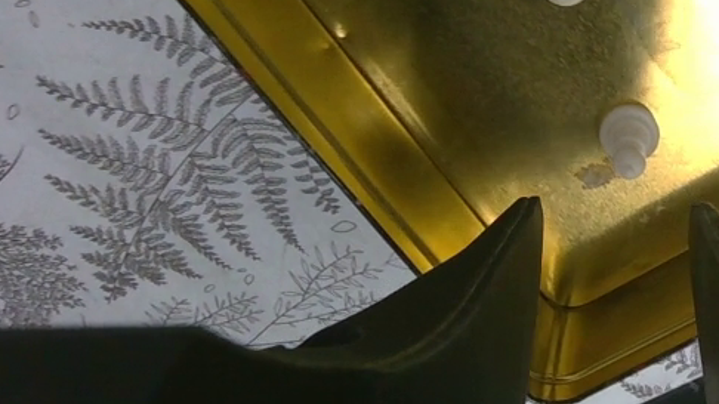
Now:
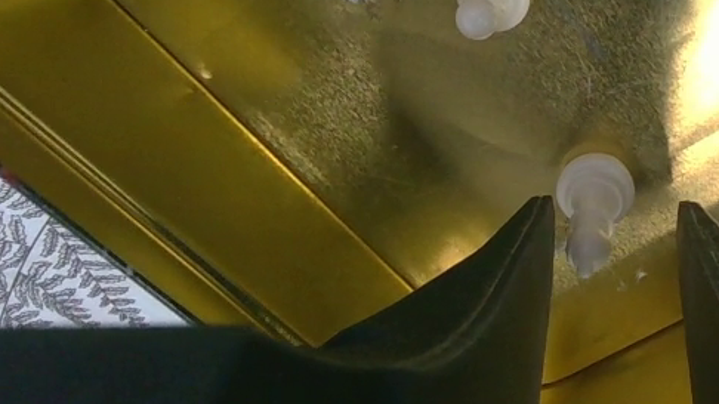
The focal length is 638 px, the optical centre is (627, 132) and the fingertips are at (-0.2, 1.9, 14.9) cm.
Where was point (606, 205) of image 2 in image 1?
[639, 143]
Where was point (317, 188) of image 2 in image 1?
[412, 129]
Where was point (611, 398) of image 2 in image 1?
[628, 313]
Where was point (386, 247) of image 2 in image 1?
[461, 182]
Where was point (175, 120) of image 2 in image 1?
[320, 64]
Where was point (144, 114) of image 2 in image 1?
[303, 56]
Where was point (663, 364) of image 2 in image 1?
[672, 286]
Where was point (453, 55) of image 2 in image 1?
[530, 23]
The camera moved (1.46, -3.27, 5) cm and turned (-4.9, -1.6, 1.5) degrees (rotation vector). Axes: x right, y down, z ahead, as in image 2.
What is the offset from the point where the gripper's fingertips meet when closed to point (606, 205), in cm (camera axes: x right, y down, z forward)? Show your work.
In image 1: (639, 143)
Lens distortion: small
Corrected for the turn = (639, 143) rotated by (4.9, 1.6, -1.5) degrees = (656, 88)
Shift in y = 88 − 205 = -117 px
Pixels from centre = 88 − 132 = -44 px
Depth = (focal length × move down − pixels from centre × move ahead) / shift = (638 × (-3.27) − (-44) × 5) / (-117) = (-2086.26 − (-220)) / (-117) = -1866.26 / (-117) = 16.0 cm
Right of the camera = (x − centre x) × depth / focal length = (606 − 627) × 16.0 / 638 = -0.5 cm
Down from the camera = (y − centre y) × depth / focal length = (205 − 132) × 16.0 / 638 = 1.8 cm
Offset = (right, down, depth) − fingertips = (-0.5, 1.8, 16.0) − (-0.2, 1.9, 14.9) = (-0.3, -0.1, 1.1) cm
Would the fingertips close on that exact spot? maybe
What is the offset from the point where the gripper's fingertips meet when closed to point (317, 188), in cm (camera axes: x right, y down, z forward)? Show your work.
In image 1: (412, 129)
Lens distortion: small
Corrected for the turn = (412, 129) rotated by (4.9, 1.6, -1.5) degrees = (430, 80)
Shift in x = 430 − 317 = 113 px
Pixels from centre = 430 − 627 = -197 px
Depth = (focal length × move right − pixels from centre × move ahead) / shift = (638 × 1.46 − (-197) × 5) / 113 = (931.48 − (-985)) / 113 = 1916.48 / 113 = 17.0 cm
Right of the camera = (x − centre x) × depth / focal length = (317 − 627) × 17.0 / 638 = -8.3 cm
Down from the camera = (y − centre y) × depth / focal length = (188 − 132) × 17.0 / 638 = 1.5 cm
Offset = (right, down, depth) − fingertips = (-8.3, 1.5, 17.0) − (-0.2, 1.9, 14.9) = (-8.1, -0.4, 2.1) cm
Would the fingertips close on that exact spot? no
